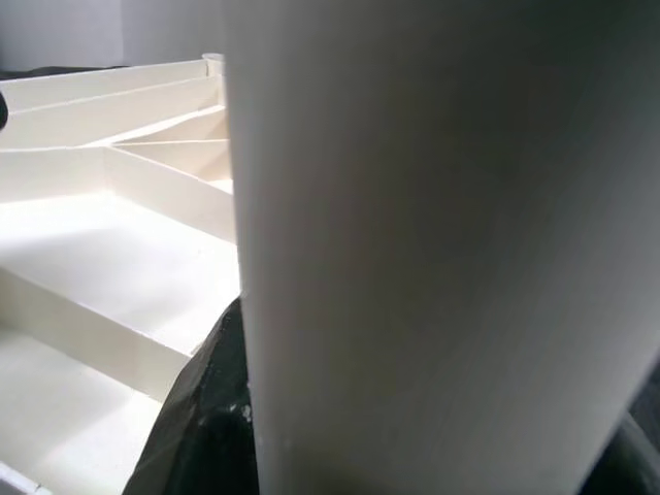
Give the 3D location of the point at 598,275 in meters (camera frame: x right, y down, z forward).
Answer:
(0.035, 0.004, 0.054)

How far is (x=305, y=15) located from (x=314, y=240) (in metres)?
0.027

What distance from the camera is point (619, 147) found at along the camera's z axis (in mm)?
49

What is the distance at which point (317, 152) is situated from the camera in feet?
0.171

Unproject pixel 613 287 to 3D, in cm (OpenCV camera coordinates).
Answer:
(3.7, 0.6, 5.5)

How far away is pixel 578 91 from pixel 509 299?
0.086ft

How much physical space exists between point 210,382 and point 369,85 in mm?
48

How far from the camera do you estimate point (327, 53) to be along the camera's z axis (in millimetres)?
48

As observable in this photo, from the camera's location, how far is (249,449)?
0.208ft

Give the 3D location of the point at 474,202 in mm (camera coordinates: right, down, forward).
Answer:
(18, -5, 51)

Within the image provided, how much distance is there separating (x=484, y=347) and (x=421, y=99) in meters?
0.034

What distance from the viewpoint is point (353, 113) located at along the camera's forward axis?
0.050 meters

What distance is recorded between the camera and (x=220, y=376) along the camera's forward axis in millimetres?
65

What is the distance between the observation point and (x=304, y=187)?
54mm

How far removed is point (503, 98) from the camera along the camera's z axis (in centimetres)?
4.8

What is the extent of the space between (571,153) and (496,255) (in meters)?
0.015

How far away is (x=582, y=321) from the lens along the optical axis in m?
0.056

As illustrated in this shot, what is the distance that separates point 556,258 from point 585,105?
0.060 feet
